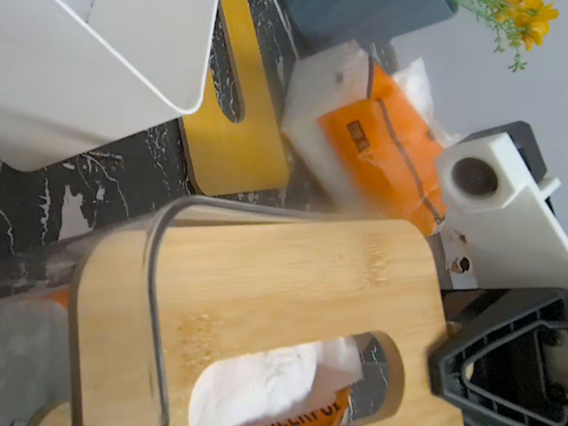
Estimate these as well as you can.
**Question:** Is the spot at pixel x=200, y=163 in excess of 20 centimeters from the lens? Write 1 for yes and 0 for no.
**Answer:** 1

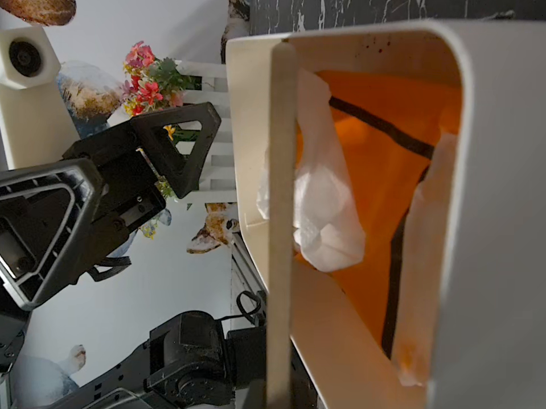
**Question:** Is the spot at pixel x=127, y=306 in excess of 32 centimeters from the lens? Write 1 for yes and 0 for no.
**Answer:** 1

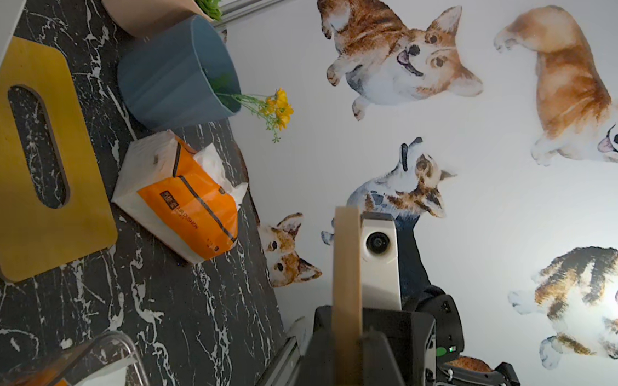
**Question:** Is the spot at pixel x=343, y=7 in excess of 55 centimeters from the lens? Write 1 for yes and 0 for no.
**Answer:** 1

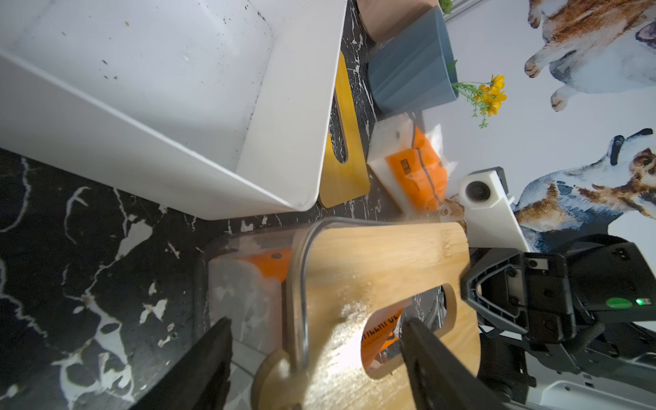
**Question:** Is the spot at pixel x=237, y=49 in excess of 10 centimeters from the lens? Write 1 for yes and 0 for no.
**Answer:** 1

